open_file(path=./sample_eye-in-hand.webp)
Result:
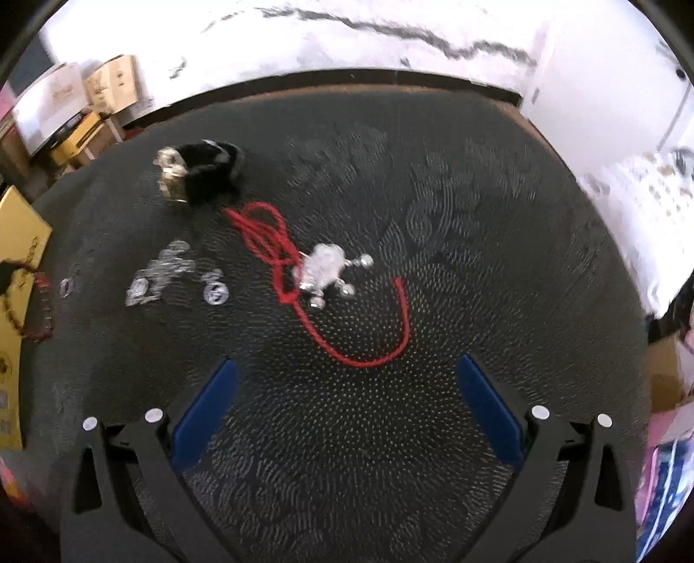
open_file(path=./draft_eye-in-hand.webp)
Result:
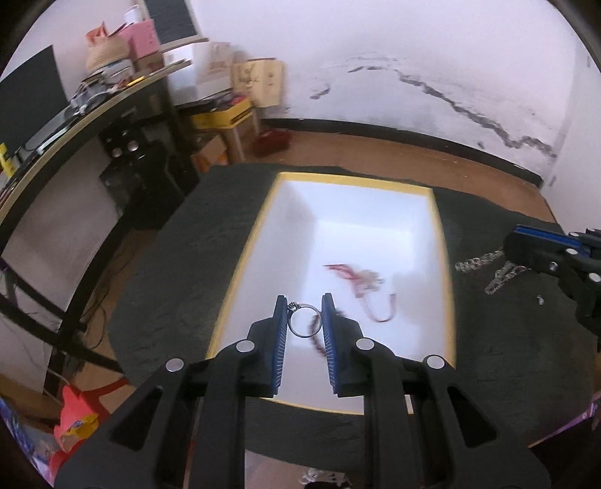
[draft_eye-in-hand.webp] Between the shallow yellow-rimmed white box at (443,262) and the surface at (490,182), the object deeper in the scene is the surface at (490,182).
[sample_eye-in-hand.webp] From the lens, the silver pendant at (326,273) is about 0.142 m away.
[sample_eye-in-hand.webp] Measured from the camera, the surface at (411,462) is 0.105 m away.
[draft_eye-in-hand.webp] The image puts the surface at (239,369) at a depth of 0.066 m.
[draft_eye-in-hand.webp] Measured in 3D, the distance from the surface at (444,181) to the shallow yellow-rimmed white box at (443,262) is 1.252 m.
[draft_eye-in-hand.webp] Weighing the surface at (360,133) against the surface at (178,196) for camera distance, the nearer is the surface at (178,196).
